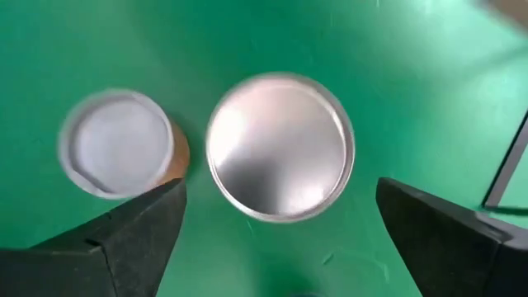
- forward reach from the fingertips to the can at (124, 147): 6.0 centimeters
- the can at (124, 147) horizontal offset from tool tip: 9.7 centimeters to the left
